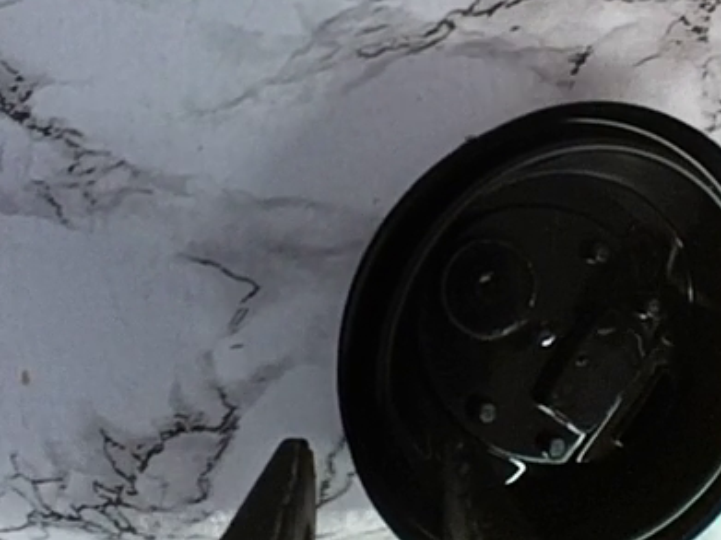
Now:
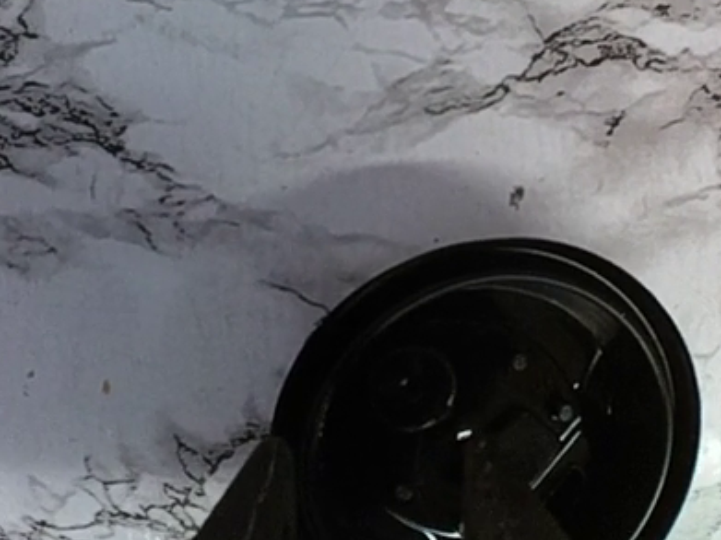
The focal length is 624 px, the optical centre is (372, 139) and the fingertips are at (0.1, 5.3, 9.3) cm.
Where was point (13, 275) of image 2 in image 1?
out of view
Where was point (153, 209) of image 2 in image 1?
[63, 179]
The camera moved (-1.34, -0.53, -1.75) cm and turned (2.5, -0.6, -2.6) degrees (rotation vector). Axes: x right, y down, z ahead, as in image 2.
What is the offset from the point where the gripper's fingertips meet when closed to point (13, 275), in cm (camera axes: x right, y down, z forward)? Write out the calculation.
Match in image 1: out of view, so can't triangulate
Estimated depth ≈ 13.0 cm
Right of the camera ≈ -8.6 cm
Down from the camera ≈ 3.3 cm
Offset = (right, down, depth) - fingertips = (-8.6, 3.3, 13.0) - (0.1, 5.3, 9.3) = (-8.7, -2.0, 3.7) cm
Between the fingers? no
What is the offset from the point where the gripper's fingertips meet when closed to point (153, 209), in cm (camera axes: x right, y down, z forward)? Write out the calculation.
Match in image 1: (63, 179)
Lens distortion: too large to triangulate
Estimated depth ≈ 13.5 cm
Right of the camera ≈ -5.0 cm
Down from the camera ≈ 1.6 cm
Offset = (right, down, depth) - fingertips = (-5.0, 1.6, 13.5) - (0.1, 5.3, 9.3) = (-5.1, -3.7, 4.2) cm
Between the fingers? no
